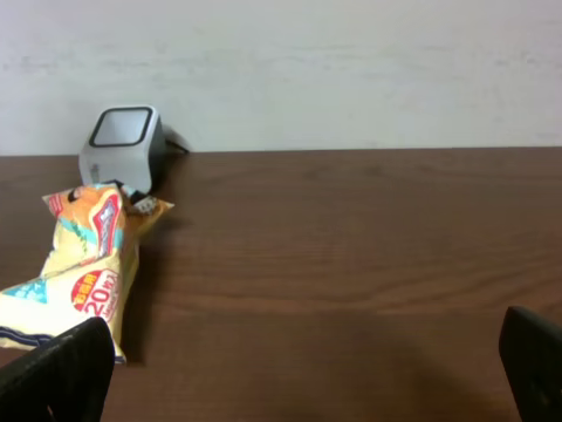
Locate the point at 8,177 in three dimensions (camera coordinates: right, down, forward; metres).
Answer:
(-0.408, -0.050, 0.585)

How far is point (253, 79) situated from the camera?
56.7cm

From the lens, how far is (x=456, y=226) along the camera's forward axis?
419 mm

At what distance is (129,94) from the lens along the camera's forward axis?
1.927ft

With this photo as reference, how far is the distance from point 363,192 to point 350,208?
0.146ft

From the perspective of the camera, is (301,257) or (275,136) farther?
(275,136)

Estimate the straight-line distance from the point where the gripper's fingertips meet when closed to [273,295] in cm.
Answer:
25.2

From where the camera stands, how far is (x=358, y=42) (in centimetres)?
53.4

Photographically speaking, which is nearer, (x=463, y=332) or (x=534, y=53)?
(x=463, y=332)

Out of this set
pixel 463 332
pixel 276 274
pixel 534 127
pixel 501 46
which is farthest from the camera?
pixel 534 127

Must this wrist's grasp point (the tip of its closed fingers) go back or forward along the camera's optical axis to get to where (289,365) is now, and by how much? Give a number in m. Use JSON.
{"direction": "forward", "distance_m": 0.187}

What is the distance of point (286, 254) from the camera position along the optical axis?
15.41 inches

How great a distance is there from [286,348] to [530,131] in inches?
21.45

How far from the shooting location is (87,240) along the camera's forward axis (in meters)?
0.365

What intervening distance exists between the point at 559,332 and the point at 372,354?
225 mm

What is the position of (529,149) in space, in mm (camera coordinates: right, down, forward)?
(399, -99, 587)

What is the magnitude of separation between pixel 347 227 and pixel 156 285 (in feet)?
0.684

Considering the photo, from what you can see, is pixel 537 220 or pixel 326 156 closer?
pixel 537 220

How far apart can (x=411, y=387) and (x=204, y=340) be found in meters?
0.160

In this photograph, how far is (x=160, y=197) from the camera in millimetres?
508

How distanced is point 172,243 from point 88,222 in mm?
88

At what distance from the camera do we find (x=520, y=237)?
0.397 meters

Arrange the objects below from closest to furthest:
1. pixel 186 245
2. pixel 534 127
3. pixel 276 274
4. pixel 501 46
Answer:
pixel 276 274 → pixel 186 245 → pixel 501 46 → pixel 534 127

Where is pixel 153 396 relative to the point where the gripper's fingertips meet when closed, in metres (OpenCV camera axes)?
(-0.092, 0.095, 0.173)

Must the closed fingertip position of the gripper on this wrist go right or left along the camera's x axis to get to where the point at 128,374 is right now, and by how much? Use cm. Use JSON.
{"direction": "left", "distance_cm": 11.6}

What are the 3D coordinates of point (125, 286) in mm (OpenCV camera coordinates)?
(-125, 61, 312)

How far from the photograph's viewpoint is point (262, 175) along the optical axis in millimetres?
548
